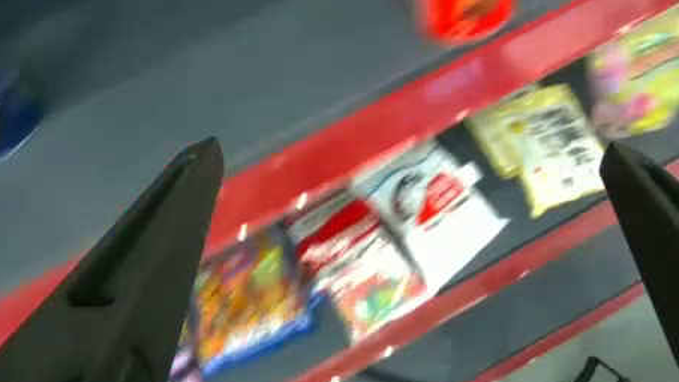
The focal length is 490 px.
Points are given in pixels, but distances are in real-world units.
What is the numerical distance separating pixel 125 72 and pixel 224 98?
108 mm

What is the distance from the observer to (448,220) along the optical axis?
0.67m

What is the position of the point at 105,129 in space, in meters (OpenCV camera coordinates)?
(-0.172, -0.045, 0.377)

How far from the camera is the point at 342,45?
0.35 m

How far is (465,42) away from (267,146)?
0.474ft

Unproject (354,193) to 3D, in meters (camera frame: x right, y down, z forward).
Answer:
(0.023, 0.005, 0.718)

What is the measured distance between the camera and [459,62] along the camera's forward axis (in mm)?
312

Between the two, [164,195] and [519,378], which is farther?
[519,378]

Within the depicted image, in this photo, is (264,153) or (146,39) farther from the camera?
(146,39)

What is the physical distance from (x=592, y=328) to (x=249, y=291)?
30.21 inches

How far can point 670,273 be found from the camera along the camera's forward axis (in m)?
0.09

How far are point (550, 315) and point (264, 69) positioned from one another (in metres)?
0.85

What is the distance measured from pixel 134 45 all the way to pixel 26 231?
0.565ft

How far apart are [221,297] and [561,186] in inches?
19.56

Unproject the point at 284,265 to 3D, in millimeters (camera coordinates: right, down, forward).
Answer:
(-77, 106, 706)

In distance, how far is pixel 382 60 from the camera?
0.33 metres

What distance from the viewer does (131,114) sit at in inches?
14.84

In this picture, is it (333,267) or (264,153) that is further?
(333,267)

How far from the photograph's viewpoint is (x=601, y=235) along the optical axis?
39.66 inches

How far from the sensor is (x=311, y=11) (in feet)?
1.25

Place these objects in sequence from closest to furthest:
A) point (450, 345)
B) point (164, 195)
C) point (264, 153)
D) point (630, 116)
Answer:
point (164, 195) → point (264, 153) → point (630, 116) → point (450, 345)

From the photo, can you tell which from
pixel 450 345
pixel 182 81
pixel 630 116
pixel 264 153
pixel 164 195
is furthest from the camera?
pixel 450 345

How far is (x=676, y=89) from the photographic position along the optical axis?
0.63 meters
